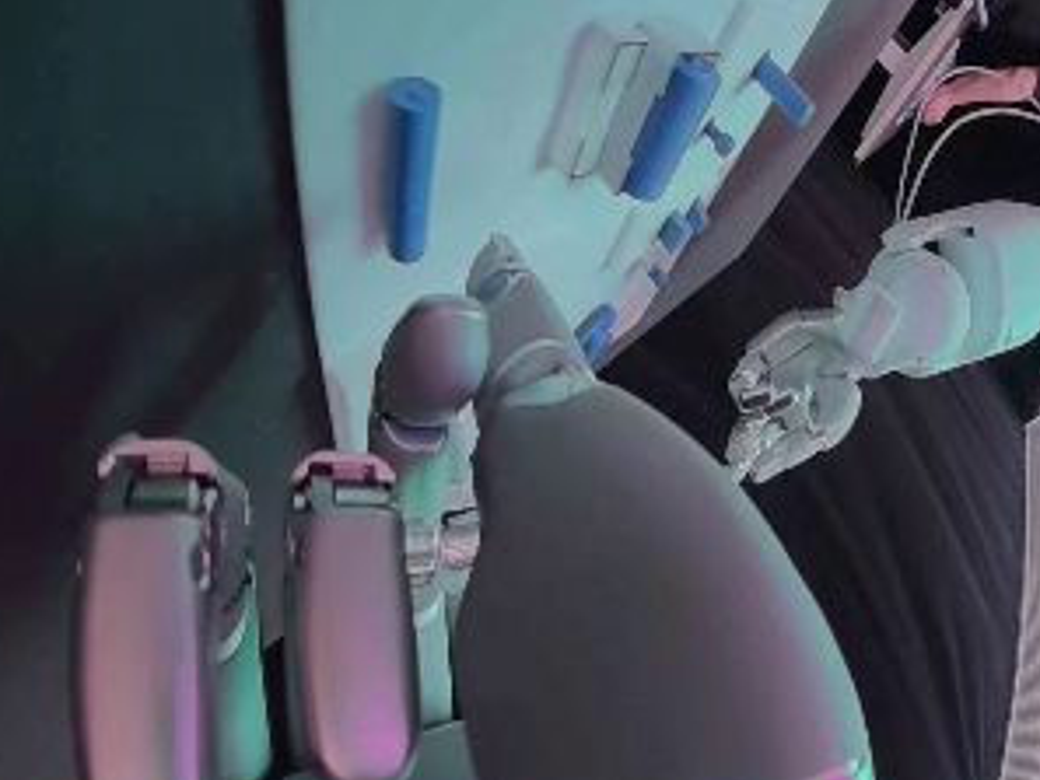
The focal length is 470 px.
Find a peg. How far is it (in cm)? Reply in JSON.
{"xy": [411, 169], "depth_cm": 11.9}
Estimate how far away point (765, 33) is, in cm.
21.8
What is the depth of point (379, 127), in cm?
12.0
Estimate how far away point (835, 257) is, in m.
1.455
